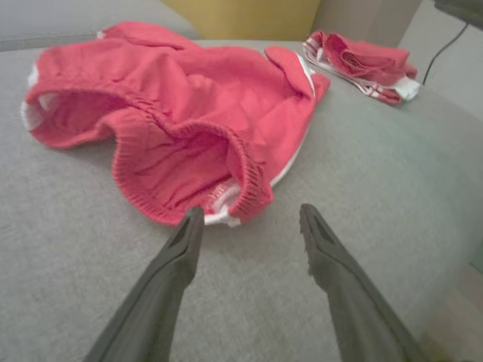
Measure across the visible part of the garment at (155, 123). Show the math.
Physical span ≈ 18.0 cm
Edges: (24, 100), (299, 149)
Span in the image = √((299 − 24)² + (149 − 100)²) = 279 px
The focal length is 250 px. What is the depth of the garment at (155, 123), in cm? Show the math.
Depth = focal length × physical span / span in the image = 250 × 18.0 / 279 = 16.1 cm
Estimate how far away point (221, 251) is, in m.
0.149
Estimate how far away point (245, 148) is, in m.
0.141
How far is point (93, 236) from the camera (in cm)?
13.4
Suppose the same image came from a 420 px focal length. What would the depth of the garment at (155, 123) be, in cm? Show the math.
Depth = focal length × physical span / span in the image = 420 × 18.0 / 279 = 27.1 cm
